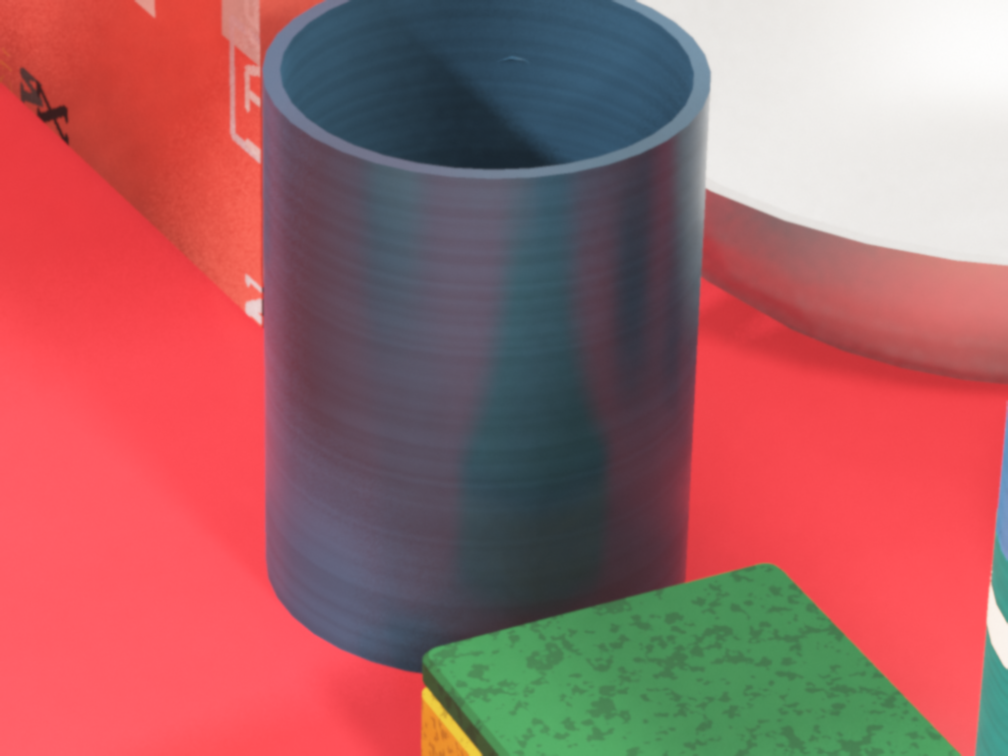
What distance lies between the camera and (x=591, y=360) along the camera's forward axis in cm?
78.3

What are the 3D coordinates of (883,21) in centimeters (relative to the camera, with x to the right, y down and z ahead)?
(8.1, -7.7, 99.1)

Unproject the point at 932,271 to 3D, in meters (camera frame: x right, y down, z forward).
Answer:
(0.078, -0.019, 0.837)

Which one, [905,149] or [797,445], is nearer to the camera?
[797,445]

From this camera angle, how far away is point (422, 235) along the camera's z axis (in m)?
0.77

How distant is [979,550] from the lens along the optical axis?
0.85 meters

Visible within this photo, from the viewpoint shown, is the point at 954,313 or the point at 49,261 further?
the point at 49,261

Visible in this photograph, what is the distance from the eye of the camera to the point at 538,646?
0.77m

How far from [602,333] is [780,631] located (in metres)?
0.06

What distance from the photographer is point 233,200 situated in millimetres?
908

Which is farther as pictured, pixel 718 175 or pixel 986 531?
pixel 718 175

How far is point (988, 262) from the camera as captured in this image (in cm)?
83.4

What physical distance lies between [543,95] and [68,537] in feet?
0.39

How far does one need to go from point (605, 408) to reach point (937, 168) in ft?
0.65

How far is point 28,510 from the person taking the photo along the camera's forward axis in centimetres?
85.5

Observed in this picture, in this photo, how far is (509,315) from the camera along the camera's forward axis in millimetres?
773

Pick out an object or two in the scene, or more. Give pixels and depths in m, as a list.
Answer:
- mug (477, 313): 0.773 m

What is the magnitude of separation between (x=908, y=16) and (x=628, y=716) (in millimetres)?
280
